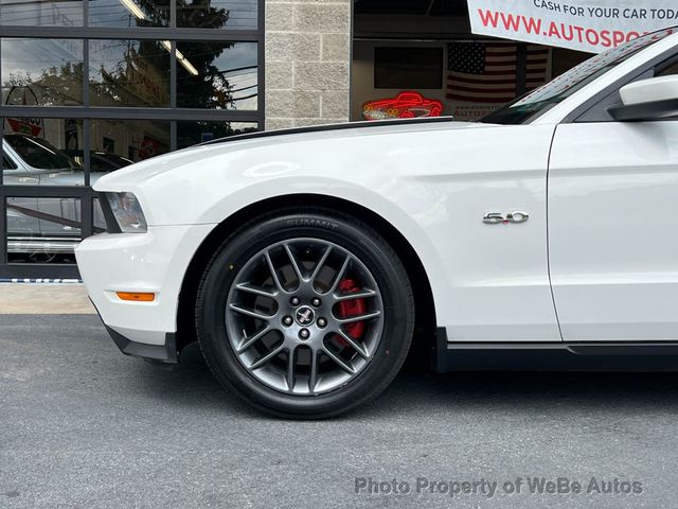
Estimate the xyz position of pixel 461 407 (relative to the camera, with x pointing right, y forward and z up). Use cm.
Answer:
(53, 329, -66)

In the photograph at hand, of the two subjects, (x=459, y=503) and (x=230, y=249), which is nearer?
(x=459, y=503)

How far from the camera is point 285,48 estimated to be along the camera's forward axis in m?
6.68

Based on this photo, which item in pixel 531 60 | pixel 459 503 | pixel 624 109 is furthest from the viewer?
pixel 531 60

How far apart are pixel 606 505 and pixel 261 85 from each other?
5.23 metres

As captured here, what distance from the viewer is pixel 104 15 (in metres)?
6.79

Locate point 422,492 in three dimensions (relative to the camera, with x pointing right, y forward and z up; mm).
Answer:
(266, 2436, -761)

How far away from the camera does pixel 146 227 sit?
3002mm

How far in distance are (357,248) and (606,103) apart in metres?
1.12

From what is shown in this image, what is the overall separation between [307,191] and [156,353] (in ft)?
2.94

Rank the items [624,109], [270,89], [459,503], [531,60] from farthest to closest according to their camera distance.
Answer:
[531,60] > [270,89] > [624,109] > [459,503]

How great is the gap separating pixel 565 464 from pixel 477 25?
461 centimetres

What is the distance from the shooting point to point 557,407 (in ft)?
10.7

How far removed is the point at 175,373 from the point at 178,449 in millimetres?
1011

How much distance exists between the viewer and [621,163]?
287 centimetres

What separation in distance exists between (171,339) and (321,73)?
4181 mm

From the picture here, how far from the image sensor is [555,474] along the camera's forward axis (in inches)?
101

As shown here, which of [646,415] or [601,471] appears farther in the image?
[646,415]

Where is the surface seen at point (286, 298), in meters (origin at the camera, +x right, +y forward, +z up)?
(-0.21, 3.01, -0.17)

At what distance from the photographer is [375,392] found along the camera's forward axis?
9.99 feet

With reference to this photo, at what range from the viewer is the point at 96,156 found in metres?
6.85

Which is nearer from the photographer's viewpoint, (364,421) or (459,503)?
(459,503)

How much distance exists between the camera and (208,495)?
7.88ft
